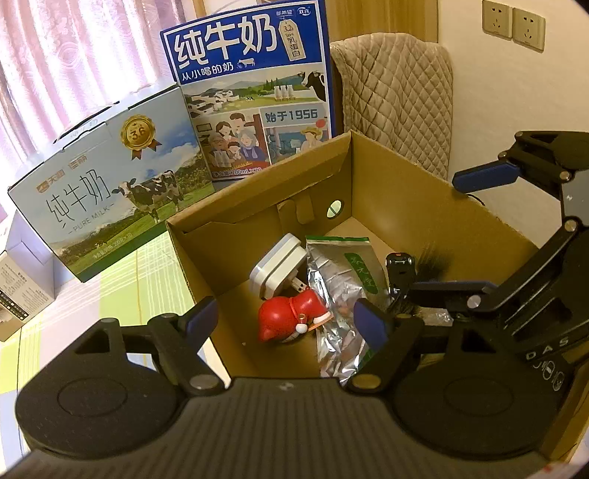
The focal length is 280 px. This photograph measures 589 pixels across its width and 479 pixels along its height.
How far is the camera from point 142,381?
54 mm

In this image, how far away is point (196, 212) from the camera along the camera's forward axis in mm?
225

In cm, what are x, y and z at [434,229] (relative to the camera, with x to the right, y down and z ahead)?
(13.5, -0.9, 24.4)

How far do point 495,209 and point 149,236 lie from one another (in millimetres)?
855

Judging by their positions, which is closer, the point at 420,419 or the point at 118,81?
the point at 420,419

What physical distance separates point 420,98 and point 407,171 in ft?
1.51

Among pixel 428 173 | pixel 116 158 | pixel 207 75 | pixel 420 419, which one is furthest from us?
pixel 207 75

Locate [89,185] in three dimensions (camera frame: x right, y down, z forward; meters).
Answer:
(-0.261, -0.069, 0.279)

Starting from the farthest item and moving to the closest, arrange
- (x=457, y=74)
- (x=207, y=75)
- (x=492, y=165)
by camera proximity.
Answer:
(x=457, y=74), (x=207, y=75), (x=492, y=165)

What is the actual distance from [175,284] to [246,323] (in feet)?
0.38

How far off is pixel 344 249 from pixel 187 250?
163mm

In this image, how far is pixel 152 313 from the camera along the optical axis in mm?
302

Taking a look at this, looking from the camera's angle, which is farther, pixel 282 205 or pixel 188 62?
pixel 188 62

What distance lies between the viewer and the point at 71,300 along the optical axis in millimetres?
323

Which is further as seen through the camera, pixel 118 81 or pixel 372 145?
pixel 118 81

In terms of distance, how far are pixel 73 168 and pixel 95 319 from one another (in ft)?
0.67

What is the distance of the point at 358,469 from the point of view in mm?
35

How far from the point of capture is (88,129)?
247 millimetres

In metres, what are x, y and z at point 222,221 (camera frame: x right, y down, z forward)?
(-0.066, -0.017, 0.248)

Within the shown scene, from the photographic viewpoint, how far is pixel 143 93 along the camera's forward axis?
11.40 inches

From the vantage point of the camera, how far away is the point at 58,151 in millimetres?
229

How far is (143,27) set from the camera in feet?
2.41

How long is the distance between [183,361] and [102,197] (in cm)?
33.5
